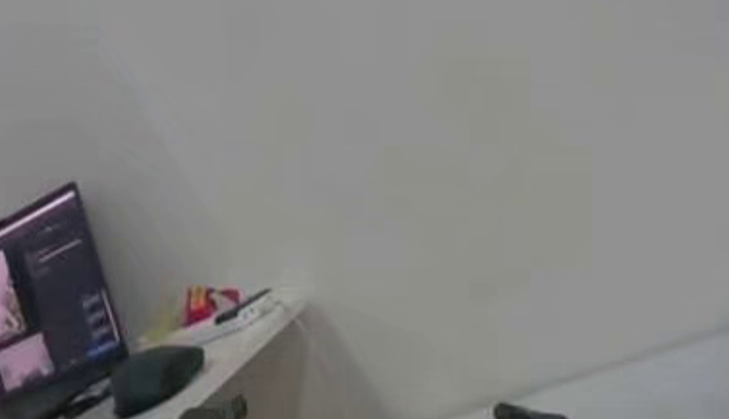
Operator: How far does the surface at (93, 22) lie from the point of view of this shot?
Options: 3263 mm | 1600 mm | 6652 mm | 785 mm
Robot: 785 mm
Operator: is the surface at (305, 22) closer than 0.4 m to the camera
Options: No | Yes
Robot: No
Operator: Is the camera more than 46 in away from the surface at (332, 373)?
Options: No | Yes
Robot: No
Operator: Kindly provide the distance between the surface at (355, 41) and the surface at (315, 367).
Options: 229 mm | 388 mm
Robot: 388 mm
